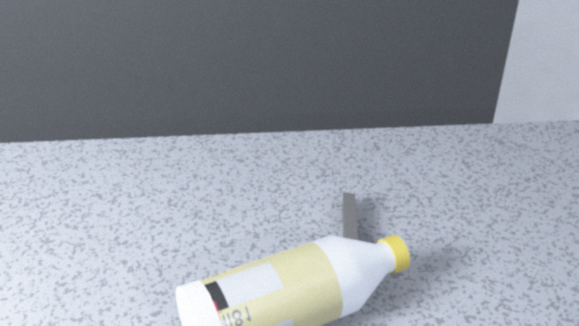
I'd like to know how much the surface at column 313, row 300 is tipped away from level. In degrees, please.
~61 degrees
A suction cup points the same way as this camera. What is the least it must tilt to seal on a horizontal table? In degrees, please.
~55 degrees
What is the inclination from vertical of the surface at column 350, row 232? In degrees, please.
~90 degrees
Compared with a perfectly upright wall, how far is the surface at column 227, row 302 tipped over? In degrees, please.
~65 degrees
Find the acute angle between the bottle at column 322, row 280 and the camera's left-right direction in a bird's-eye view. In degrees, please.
~27 degrees
